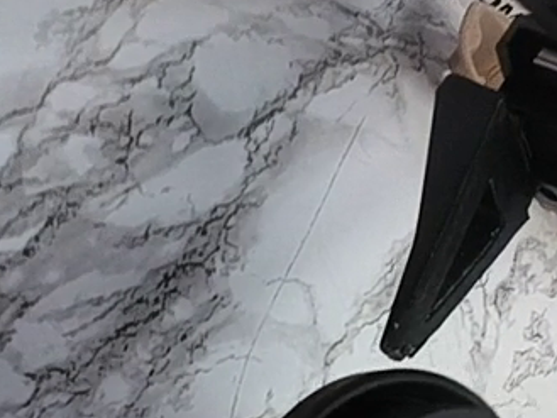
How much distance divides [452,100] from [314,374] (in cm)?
13.8

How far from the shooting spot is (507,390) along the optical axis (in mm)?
296

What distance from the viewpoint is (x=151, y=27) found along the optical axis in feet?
0.844

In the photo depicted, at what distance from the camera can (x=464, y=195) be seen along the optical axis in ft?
0.472

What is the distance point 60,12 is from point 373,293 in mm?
196

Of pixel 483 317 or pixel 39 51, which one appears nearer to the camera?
pixel 39 51

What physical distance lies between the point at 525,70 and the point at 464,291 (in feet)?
0.226

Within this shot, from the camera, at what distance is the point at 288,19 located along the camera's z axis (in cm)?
30.9

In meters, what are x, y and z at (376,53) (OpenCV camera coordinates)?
(0.059, -0.096, 0.340)

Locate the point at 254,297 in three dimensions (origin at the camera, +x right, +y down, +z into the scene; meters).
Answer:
(-0.010, 0.037, 0.237)

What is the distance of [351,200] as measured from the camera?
285 mm

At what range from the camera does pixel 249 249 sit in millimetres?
244

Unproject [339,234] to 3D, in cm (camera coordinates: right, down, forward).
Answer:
(2.9, 1.2, 27.2)

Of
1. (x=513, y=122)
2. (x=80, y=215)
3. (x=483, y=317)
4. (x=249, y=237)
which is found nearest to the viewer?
(x=513, y=122)

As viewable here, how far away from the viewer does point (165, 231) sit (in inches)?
8.91

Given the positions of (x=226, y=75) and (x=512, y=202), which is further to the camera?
(x=226, y=75)

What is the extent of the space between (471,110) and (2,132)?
0.553 ft

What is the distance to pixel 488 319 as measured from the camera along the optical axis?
30.9 cm

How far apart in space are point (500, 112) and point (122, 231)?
0.474ft

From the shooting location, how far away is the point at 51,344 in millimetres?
187

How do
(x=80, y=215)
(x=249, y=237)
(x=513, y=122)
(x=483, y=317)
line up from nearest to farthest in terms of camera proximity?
(x=513, y=122)
(x=80, y=215)
(x=249, y=237)
(x=483, y=317)

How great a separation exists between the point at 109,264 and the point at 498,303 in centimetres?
22.5
